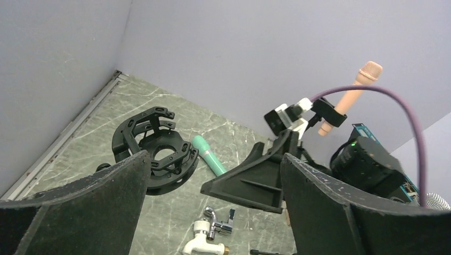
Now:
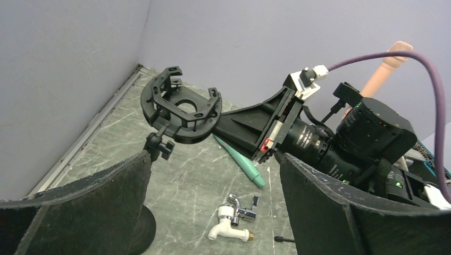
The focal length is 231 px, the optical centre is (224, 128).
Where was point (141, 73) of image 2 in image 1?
[120, 79]
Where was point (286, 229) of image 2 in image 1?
[263, 241]
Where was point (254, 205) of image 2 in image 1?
[230, 218]
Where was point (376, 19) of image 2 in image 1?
[351, 37]
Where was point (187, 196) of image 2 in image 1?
[162, 210]
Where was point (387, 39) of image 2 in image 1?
[361, 56]
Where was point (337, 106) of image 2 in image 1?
[314, 120]
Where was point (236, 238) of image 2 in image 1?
[211, 253]
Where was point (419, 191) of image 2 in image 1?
hidden
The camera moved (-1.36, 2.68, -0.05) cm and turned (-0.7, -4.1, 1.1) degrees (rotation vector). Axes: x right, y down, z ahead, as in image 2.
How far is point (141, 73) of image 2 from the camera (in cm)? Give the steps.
Match in image 1: (120, 79)
Lens distortion: small
Corrected for the turn = (120, 79) rotated by (0.7, 4.1, -1.1) degrees = (138, 79)
Parallax in y = 79 - 73 = 6 px, too small to triangulate
Depth: about 83.5 cm
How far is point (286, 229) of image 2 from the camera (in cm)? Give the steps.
Match in image 1: (263, 241)
Lens distortion: small
Corrected for the turn = (263, 241) rotated by (0.7, 4.1, -1.1) degrees = (282, 238)
Parallax in y = 238 - 229 = 9 px, too small to triangulate
Depth: about 61.8 cm
